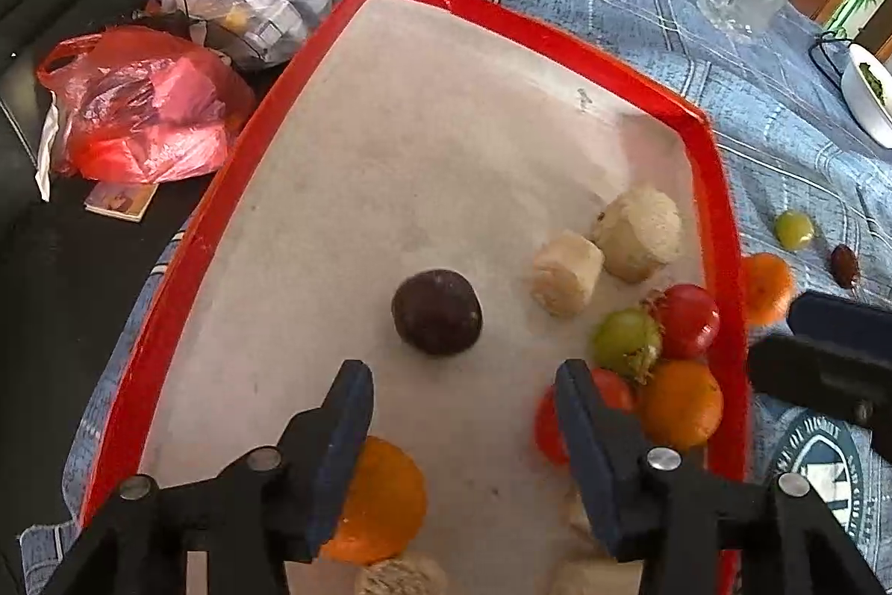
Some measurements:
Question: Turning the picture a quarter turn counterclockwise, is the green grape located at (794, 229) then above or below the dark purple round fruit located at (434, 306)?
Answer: Above

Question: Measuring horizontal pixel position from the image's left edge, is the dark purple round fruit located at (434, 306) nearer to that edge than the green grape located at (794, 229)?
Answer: Yes

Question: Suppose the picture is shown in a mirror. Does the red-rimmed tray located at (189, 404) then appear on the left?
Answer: No

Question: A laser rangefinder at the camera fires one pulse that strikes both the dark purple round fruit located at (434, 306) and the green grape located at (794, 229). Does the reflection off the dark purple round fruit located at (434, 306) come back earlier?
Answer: Yes

